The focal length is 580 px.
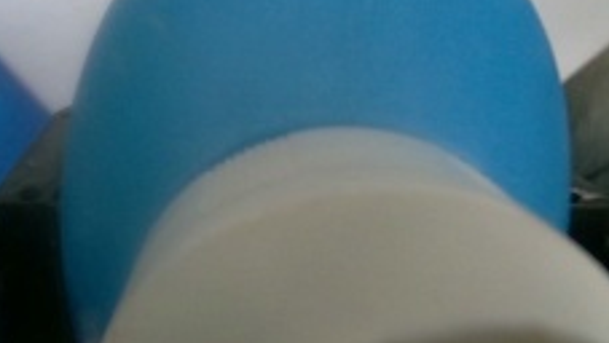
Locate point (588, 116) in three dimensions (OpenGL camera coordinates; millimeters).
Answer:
(234, 48, -525)

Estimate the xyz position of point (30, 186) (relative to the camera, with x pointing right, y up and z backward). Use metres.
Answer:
(-0.045, -0.003, -0.091)

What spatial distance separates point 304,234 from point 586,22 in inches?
15.76

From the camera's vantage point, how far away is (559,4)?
0.395 meters

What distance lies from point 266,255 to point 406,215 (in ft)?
0.048

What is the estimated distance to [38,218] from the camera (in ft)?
0.286

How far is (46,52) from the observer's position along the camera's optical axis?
0.349 meters

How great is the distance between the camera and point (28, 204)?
0.086 m

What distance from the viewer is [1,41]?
342mm

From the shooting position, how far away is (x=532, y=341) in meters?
0.055

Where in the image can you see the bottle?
(315, 41)

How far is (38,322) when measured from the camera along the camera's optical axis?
91 mm

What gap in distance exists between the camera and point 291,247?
58 mm
